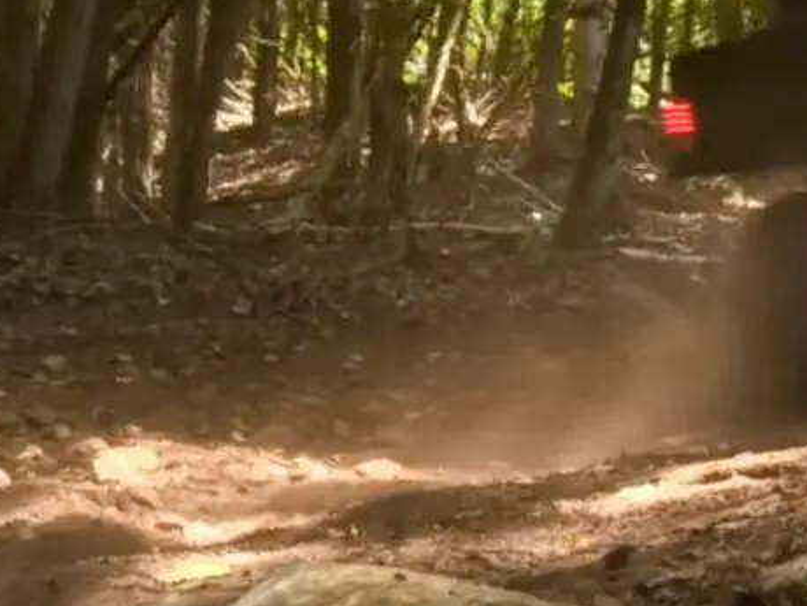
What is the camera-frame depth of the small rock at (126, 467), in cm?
759.4
